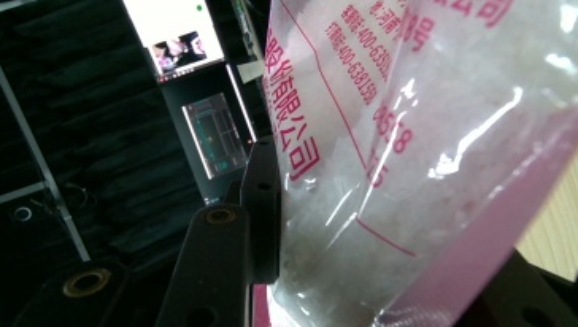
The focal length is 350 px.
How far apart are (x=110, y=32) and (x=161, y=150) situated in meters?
0.84

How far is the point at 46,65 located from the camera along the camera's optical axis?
7.823 ft

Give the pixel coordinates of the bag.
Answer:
(442, 148)

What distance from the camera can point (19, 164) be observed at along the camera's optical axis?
2455 millimetres

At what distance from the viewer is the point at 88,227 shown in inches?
99.85

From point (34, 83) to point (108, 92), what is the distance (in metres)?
0.50

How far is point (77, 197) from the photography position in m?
2.49

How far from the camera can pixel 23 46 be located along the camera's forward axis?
93.22 inches

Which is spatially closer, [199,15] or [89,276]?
[89,276]

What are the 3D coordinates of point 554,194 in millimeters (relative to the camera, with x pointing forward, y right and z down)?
(267, 214, 25)

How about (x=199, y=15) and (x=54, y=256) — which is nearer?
(x=199, y=15)

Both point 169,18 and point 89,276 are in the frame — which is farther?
point 169,18

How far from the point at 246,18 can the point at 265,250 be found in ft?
4.05

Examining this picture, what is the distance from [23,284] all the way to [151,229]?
3.358 feet

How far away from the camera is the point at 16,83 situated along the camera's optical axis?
2388 millimetres

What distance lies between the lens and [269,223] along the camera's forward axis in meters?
0.09

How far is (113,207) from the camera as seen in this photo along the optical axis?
99.04 inches

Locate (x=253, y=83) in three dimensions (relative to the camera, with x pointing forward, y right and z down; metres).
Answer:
(1.781, -0.181, -0.411)
